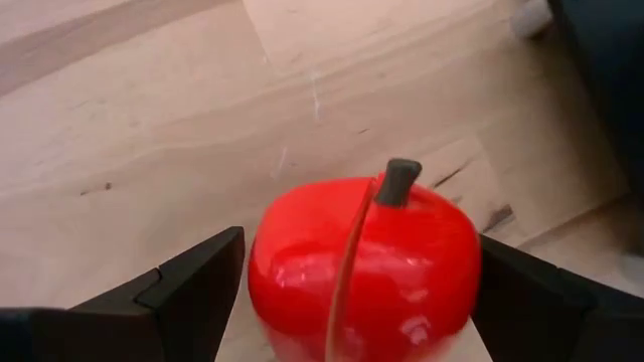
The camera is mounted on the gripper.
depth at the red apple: 7cm
